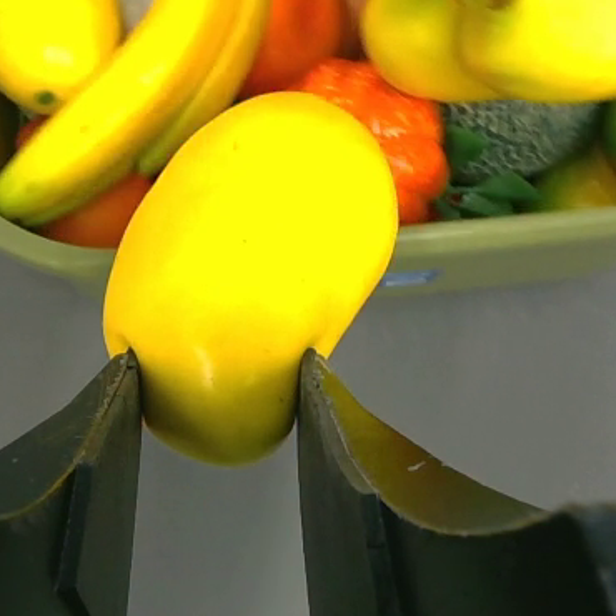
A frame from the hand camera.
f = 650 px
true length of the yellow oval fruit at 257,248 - 9 cm
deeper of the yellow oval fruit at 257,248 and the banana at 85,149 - the banana
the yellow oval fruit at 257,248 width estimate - 6 cm
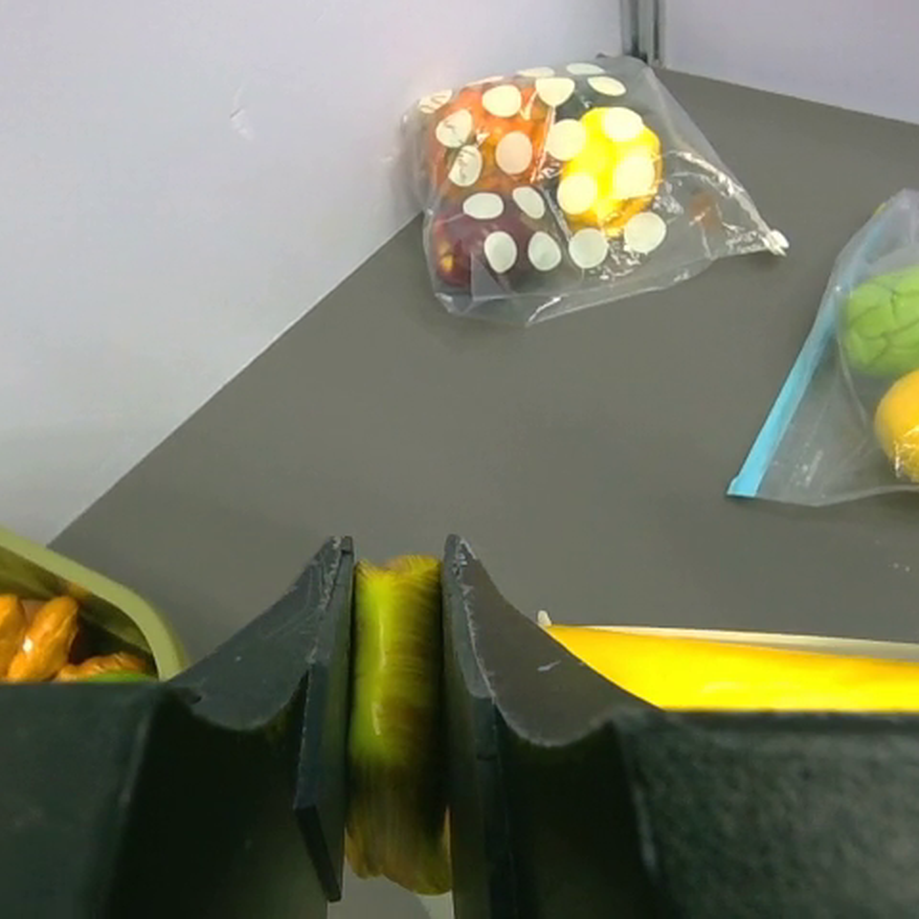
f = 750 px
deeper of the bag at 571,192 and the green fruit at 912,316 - the bag
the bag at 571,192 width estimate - 22 cm
